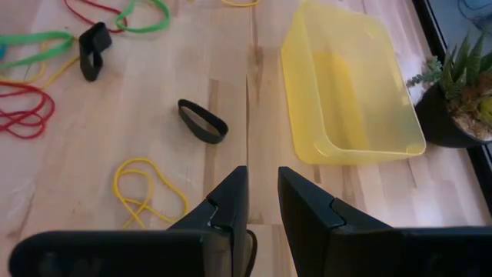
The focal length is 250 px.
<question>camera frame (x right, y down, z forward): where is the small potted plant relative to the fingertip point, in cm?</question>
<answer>(25.0, -5.4, 19.9)</answer>
